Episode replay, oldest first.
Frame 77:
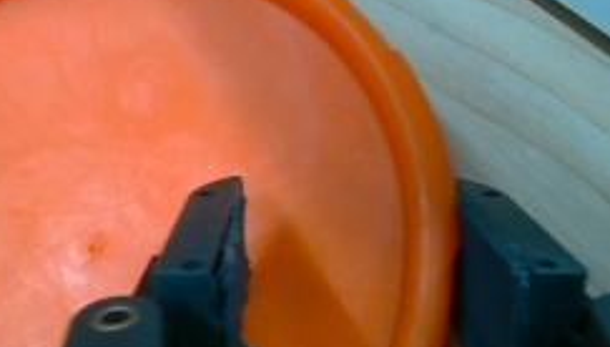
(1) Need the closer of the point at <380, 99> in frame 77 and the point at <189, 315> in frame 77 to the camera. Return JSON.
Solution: {"result": "point at <189, 315> in frame 77"}
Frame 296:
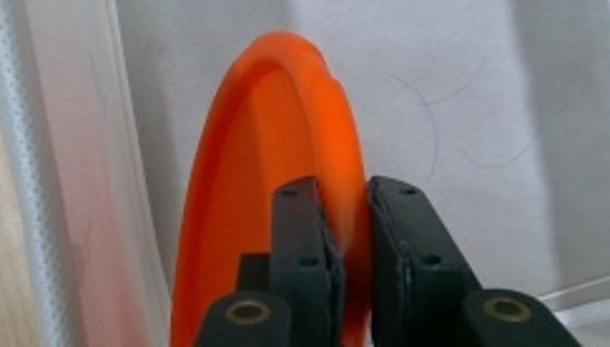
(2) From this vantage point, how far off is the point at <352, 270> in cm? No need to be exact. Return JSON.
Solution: {"result_cm": 10}
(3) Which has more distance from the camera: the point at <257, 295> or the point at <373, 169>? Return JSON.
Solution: {"result": "point at <373, 169>"}
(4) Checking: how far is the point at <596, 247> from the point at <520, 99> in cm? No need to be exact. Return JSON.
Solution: {"result_cm": 9}
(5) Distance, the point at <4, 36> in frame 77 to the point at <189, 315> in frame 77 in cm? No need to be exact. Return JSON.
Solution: {"result_cm": 12}
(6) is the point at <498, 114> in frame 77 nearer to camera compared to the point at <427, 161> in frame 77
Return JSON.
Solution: {"result": false}
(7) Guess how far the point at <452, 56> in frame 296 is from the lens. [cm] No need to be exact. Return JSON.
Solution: {"result_cm": 29}
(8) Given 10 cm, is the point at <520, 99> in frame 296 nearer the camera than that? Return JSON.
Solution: {"result": false}
